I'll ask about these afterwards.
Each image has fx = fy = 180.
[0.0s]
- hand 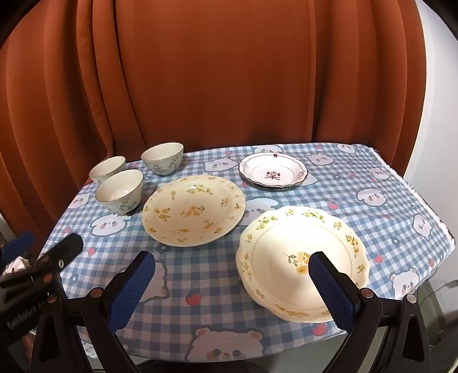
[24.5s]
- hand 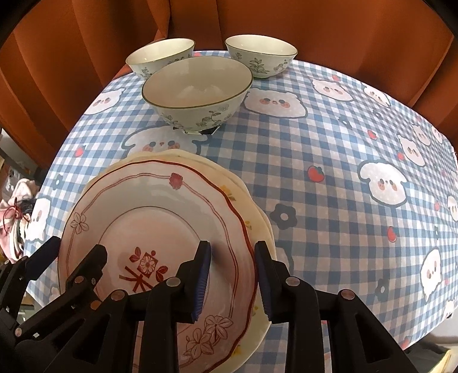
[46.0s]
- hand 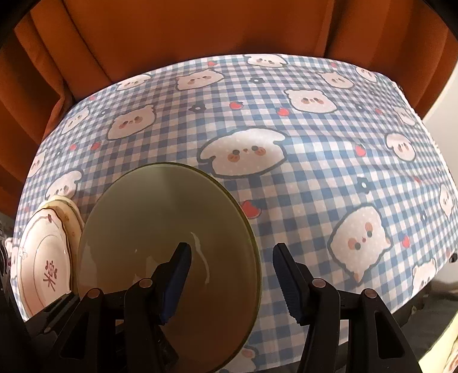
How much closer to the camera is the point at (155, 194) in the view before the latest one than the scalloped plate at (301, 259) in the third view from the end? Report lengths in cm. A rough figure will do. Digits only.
12
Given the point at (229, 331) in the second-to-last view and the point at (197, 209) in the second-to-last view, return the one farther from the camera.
point at (197, 209) in the second-to-last view
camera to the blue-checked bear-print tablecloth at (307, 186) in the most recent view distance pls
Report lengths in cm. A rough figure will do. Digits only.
22
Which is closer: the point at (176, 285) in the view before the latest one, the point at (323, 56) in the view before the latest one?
point at (176, 285) in the view before the latest one
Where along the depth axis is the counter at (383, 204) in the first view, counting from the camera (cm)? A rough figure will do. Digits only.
37
